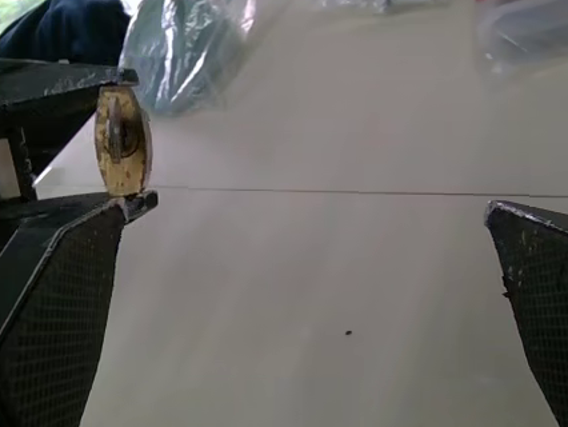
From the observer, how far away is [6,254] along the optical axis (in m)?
0.071

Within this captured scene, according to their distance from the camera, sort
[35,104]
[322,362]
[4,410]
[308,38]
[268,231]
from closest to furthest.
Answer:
[4,410], [35,104], [322,362], [268,231], [308,38]

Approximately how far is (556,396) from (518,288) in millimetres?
19

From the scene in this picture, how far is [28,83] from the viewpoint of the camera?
117 mm

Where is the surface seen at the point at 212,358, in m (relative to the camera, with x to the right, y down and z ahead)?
(-0.040, 0.081, 0.298)

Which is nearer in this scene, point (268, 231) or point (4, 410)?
point (4, 410)

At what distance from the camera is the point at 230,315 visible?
0.313 metres

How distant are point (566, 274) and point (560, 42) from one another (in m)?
0.272

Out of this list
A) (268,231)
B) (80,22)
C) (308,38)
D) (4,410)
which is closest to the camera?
(4,410)

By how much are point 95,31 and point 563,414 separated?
95.6 cm

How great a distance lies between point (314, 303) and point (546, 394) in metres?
0.203

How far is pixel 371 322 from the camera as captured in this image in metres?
0.258

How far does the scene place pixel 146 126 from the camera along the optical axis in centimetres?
11.9

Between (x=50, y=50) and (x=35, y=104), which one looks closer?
(x=35, y=104)

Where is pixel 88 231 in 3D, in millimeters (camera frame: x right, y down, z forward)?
(-31, 3, 82)

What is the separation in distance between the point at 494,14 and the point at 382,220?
140 millimetres

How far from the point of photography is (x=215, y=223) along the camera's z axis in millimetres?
382

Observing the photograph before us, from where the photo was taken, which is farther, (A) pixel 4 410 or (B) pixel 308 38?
(B) pixel 308 38

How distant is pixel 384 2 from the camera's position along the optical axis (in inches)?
17.09

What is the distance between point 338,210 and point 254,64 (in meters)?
0.251

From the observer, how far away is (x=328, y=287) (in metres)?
0.287

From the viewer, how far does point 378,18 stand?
17.73 inches

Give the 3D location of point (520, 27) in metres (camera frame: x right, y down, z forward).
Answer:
(0.137, -0.108, 0.303)
